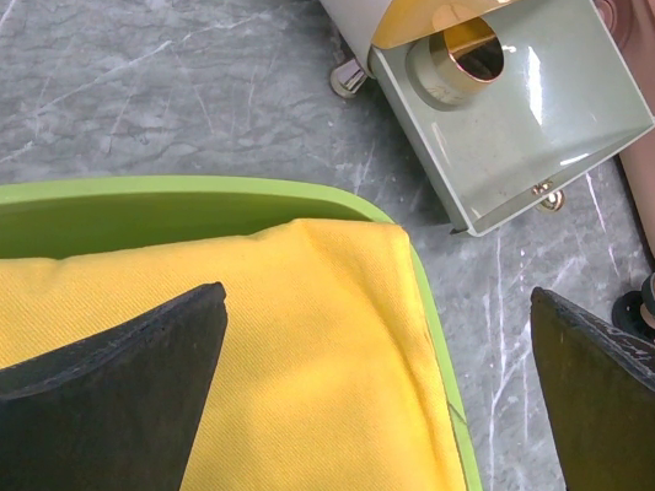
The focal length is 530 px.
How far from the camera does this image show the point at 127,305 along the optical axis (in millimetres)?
223

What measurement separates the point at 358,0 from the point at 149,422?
24.9cm

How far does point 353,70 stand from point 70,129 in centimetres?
18.6

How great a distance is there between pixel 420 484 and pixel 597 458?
0.163m

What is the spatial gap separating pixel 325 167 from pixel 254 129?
0.053 meters

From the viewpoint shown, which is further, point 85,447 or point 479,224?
point 479,224

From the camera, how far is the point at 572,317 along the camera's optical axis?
4.38 inches

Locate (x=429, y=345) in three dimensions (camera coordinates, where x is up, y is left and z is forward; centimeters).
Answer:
(-4.7, -4.9, 24.8)

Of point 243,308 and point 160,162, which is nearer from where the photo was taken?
point 243,308

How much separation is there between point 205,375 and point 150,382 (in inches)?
1.24

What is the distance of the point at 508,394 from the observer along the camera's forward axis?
37.1 centimetres

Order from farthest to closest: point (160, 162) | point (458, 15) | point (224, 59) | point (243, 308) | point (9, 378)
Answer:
point (224, 59), point (160, 162), point (458, 15), point (243, 308), point (9, 378)

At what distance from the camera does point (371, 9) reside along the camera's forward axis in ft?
0.912

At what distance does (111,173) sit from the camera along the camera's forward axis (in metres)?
0.324

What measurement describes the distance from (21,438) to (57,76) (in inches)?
12.01

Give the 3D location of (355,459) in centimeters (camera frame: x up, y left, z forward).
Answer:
(-9.6, -1.3, 23.9)

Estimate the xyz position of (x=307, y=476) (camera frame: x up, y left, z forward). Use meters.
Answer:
(-0.101, 0.008, 0.235)

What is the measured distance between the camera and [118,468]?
0.329ft

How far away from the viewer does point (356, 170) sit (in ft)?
1.241

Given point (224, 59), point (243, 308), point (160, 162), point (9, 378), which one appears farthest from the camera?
point (224, 59)

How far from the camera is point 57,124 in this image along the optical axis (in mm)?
322

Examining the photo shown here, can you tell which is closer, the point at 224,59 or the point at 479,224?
the point at 479,224

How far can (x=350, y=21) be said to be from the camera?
1.008 feet
